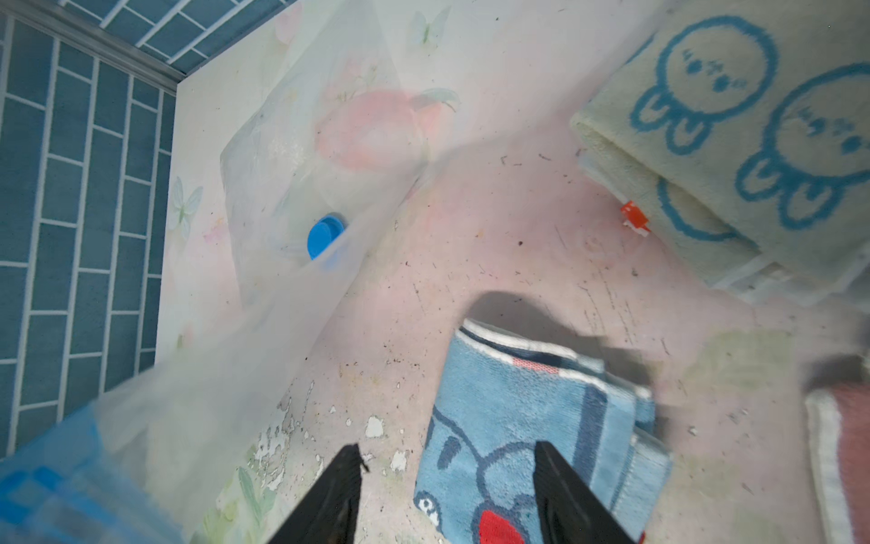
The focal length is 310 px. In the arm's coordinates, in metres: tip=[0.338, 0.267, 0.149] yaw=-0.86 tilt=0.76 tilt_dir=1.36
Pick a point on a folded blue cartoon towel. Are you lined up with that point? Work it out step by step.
Folded blue cartoon towel: at (531, 424)
Going straight down, the gripper lands at: (528, 391)
Offset right in the image ≈ 0.000 m
Offset up in the image ≈ -0.020 m
Image right, in the arm's axes = (cos(yaw), sin(yaw)) = (cos(-0.86), sin(-0.86)) = (0.652, -0.758)
Image up, in the arm's axes = (-sin(yaw), cos(yaw)) = (0.758, 0.652)
Move = offset right × image right + offset up × image up = 0.000 × (0.652, -0.758) + (-0.020) × (0.758, 0.652) = (-0.015, -0.013) m
Goal = tip + move = (0.338, 0.267) + (-0.015, -0.013) = (0.323, 0.254) m
Length of the move = √((-0.015)² + (-0.013)²) = 0.01985 m
Lined up (within 0.02 m)? 0.01985 < 0.02, so yes
